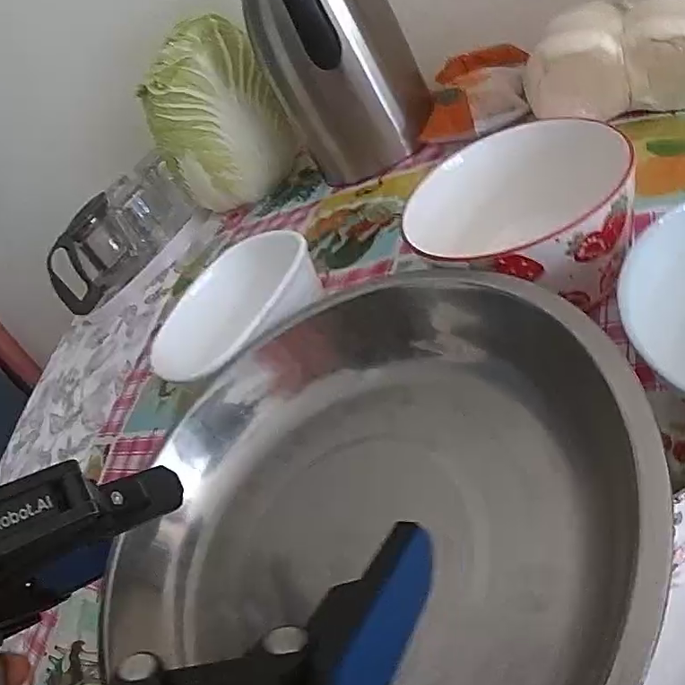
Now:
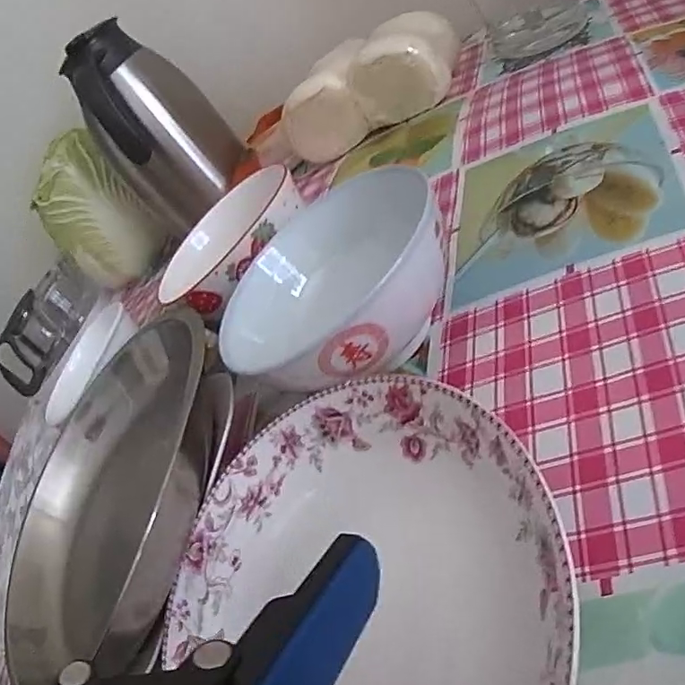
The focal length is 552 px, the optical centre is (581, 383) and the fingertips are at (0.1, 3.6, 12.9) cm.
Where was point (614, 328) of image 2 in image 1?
out of view
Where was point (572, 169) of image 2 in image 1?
out of view
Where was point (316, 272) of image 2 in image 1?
out of view
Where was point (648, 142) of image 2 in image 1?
out of view
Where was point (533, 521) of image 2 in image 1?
out of view
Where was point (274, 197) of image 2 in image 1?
[629, 169]
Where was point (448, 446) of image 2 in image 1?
out of view
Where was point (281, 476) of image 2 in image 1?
out of view
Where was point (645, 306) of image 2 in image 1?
out of view
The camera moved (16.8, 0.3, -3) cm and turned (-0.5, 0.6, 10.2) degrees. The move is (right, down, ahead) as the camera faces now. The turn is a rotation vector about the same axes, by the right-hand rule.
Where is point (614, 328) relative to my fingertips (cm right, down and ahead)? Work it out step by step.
Match in image 1: out of view, so can't triangulate
Depth ≈ 20.0 cm
Right of the camera = (x - centre x) * depth / focal length = (614 - 581) * 20.0 / 552 = 1.2 cm
Down from the camera = (y - centre y) * depth / focal length = (328 - 383) * 20.0 / 552 = -2.0 cm
Offset = (right, down, depth) - fingertips = (1.2, -2.0, 20.0) - (0.1, 3.6, 12.9) = (1.1, -5.6, 7.1) cm
Between the fingers? no
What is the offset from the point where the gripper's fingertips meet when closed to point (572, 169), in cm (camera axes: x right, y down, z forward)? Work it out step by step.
Match in image 1: out of view, so can't triangulate
Depth ≈ 26.8 cm
Right of the camera ≈ -0.5 cm
Down from the camera ≈ -11.0 cm
Offset = (right, down, depth) - fingertips = (-0.5, -11.0, 26.8) - (0.1, 3.6, 12.9) = (-0.6, -14.6, 13.9) cm
Between the fingers? no
